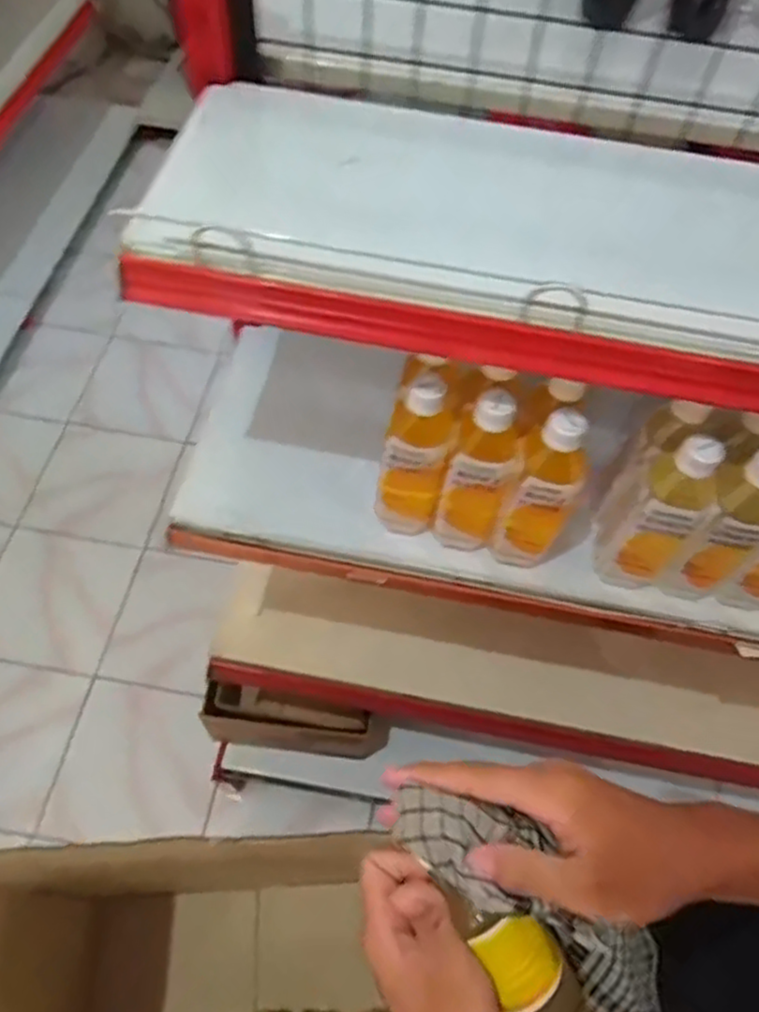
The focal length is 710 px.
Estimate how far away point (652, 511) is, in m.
0.632
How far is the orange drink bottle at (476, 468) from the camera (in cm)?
67.4
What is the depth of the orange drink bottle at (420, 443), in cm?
67.9
